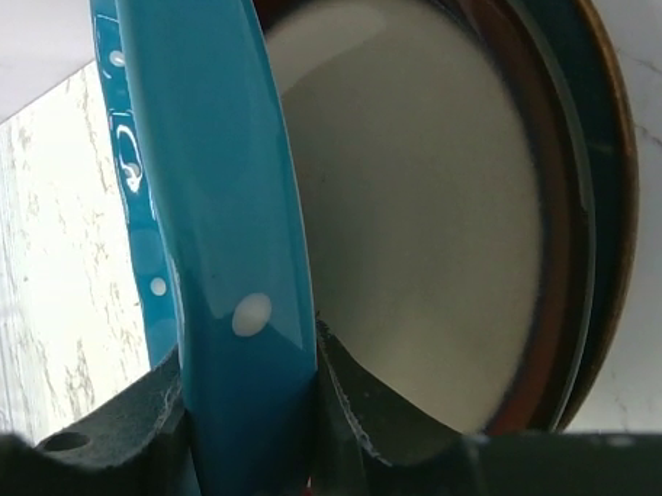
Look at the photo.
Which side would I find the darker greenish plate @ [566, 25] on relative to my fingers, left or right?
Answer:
right
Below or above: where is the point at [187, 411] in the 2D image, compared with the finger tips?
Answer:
below
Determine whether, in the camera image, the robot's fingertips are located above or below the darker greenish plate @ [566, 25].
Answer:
below
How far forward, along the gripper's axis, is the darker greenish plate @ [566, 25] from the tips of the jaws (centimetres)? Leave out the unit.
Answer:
4.1
